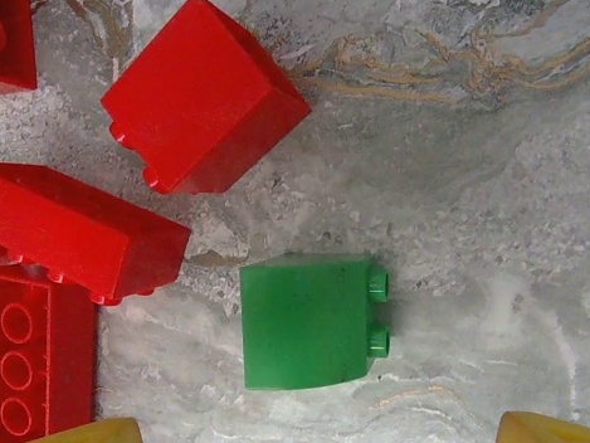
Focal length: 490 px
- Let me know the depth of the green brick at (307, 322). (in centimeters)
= 12.1
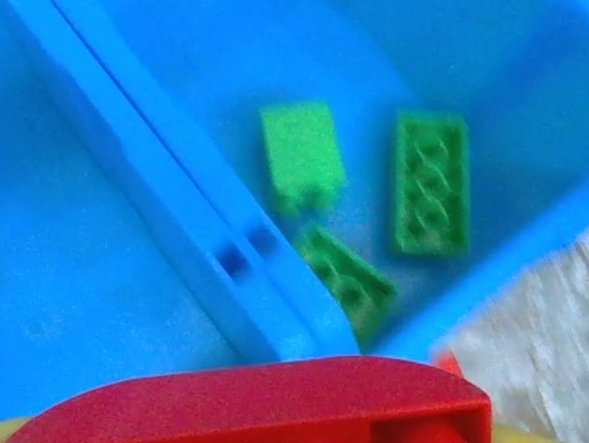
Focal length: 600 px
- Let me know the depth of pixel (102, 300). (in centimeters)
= 26.8
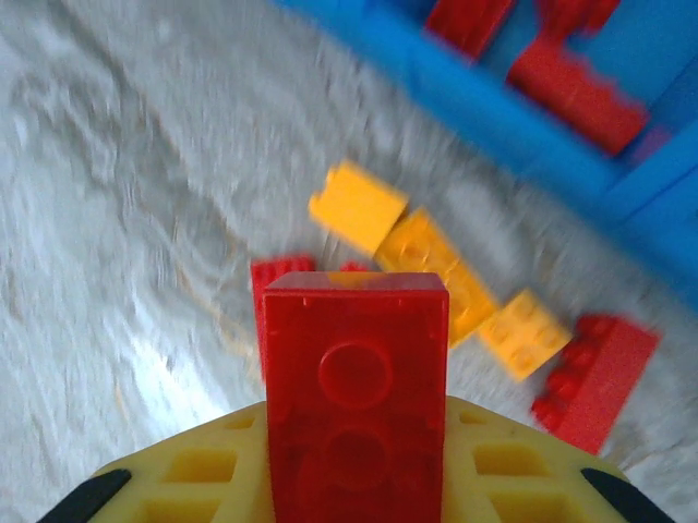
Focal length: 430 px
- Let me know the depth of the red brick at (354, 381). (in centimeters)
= 6.5
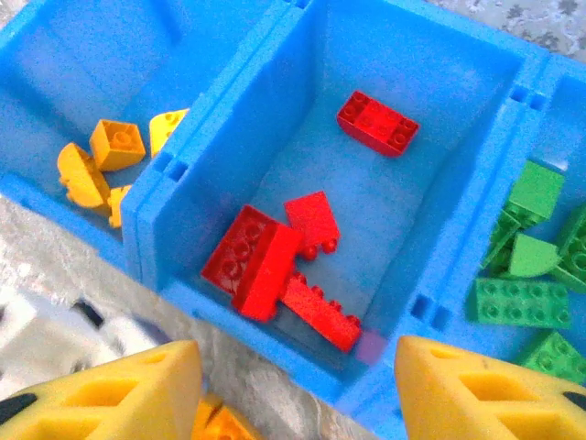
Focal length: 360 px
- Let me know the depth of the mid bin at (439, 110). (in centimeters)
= 27.7
